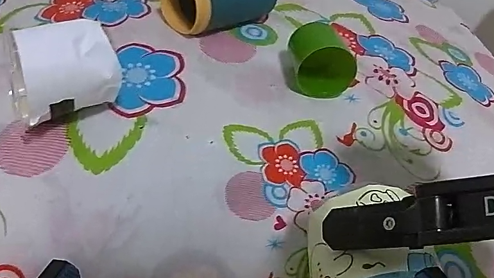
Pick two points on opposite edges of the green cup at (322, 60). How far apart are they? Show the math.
Real size: about 6.6 cm
Edges: (316, 22), (329, 97)
Size in pixels = sqrt((329 - 316)^2 + (97 - 22)^2) = 76 px
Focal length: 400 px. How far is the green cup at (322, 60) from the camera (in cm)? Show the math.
Depth = focal length * real size / size in pixels = 400 * 6.6 / 76 = 34.7 cm
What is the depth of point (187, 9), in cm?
37.8
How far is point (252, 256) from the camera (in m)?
0.220
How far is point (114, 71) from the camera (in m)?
0.249
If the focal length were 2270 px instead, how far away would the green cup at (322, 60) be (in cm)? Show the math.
Depth = focal length * real size / size in pixels = 2270 * 6.6 / 76 = 197.1 cm
